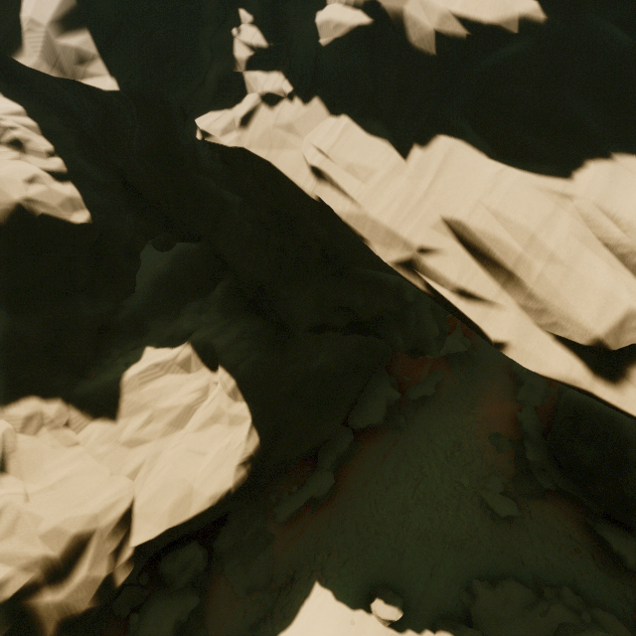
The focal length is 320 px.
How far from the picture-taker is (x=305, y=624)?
1202 cm

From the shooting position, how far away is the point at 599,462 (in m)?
16.0

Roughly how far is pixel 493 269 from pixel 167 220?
16287mm

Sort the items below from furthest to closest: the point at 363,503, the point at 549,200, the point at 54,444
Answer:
the point at 363,503
the point at 54,444
the point at 549,200

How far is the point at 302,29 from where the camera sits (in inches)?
388

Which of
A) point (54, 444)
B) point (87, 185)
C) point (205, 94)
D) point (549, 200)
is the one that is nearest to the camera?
point (549, 200)

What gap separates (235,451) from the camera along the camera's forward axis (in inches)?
476

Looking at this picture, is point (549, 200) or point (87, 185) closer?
point (549, 200)

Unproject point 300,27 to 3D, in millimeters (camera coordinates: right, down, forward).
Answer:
(-547, -9141, 10000)

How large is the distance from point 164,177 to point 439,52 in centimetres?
1250

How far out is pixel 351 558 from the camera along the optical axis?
14.0 m

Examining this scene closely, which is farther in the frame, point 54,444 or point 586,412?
point 586,412

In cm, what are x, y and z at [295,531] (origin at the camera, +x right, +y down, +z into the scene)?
(-102, 969, 1446)

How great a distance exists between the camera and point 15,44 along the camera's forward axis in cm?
1228

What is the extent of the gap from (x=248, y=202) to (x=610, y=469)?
21315 mm

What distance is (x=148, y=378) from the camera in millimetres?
12352

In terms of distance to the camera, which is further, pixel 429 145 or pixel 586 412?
pixel 586 412

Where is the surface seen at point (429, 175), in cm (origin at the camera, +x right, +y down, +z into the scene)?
(274, -350, 780)

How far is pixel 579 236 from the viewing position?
6.55 m

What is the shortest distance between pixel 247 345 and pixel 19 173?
1019 centimetres

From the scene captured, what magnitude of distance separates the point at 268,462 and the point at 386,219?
10.6m

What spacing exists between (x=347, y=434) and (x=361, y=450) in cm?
130

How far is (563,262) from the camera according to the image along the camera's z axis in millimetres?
6238
